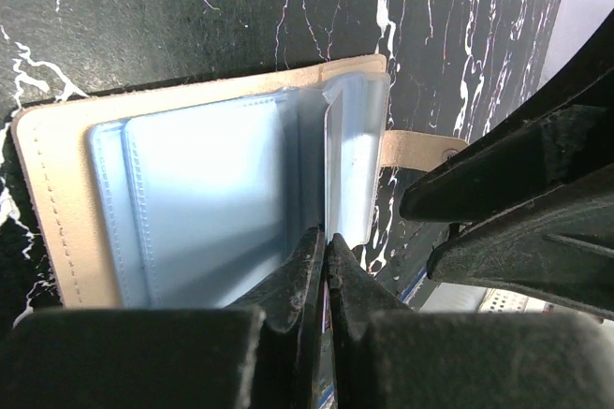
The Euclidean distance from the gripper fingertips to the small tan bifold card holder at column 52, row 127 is 9.1 centimetres.
